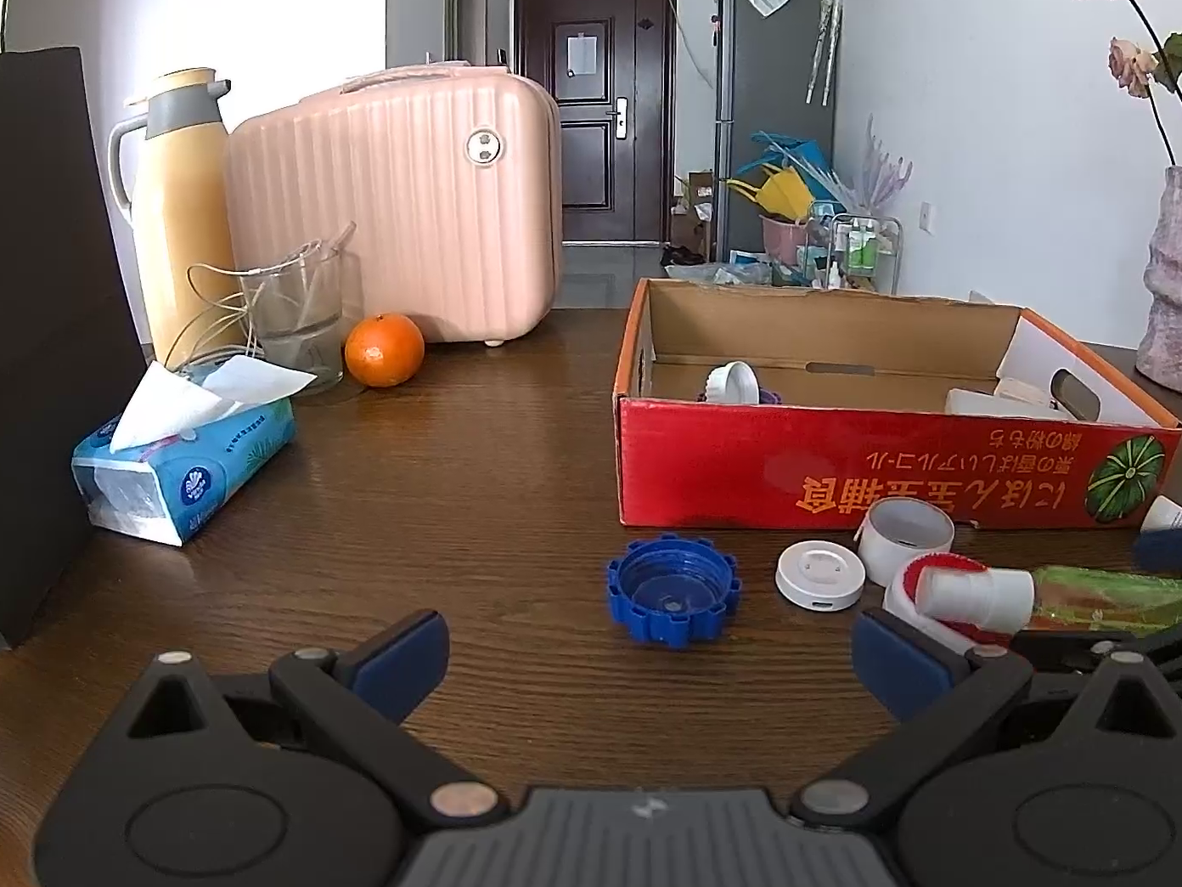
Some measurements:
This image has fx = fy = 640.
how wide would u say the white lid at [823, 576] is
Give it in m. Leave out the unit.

0.040

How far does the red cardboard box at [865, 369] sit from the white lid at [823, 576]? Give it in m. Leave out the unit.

0.283

